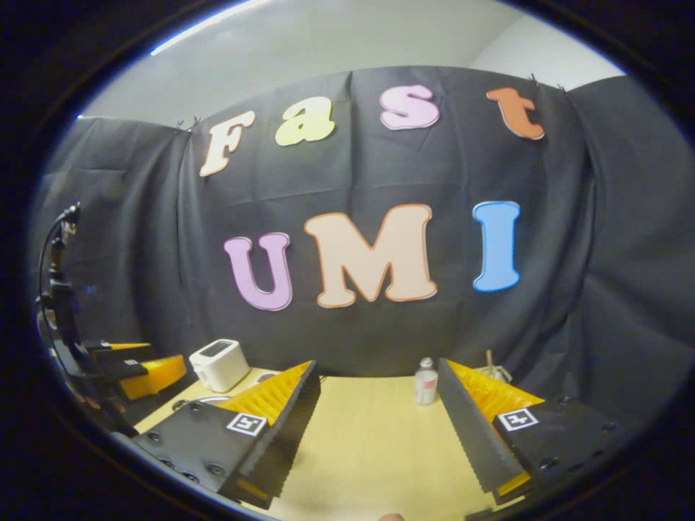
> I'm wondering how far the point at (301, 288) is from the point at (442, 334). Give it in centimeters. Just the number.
48.2
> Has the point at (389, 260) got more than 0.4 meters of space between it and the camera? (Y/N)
Y
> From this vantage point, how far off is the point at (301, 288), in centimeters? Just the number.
72.6
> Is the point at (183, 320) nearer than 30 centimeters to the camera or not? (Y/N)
N
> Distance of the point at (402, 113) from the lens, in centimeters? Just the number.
56.3
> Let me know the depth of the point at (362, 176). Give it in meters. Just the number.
0.623
